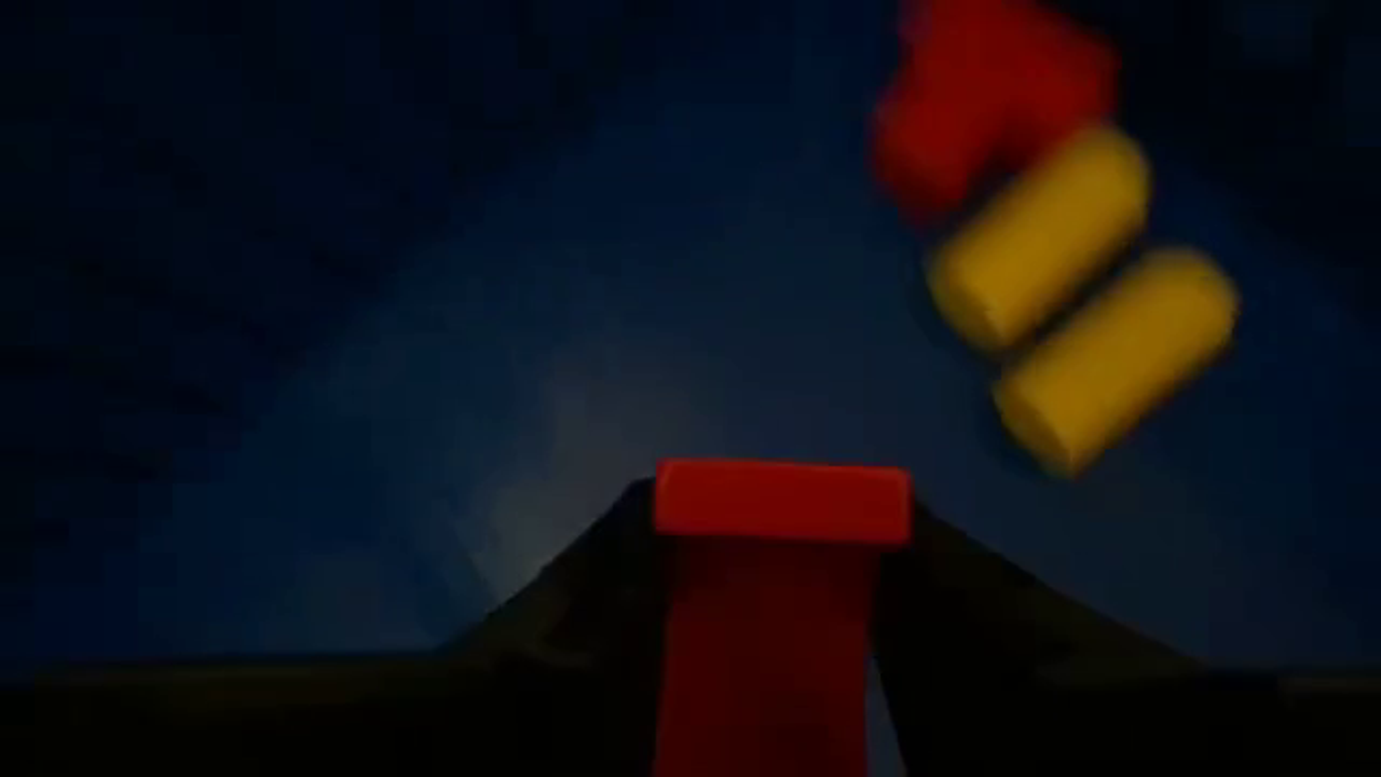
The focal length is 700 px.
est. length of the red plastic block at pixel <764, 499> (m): 0.029
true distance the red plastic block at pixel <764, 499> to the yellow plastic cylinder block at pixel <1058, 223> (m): 0.164
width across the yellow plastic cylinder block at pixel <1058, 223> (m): 0.036
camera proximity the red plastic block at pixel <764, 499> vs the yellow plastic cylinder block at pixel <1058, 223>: red plastic block
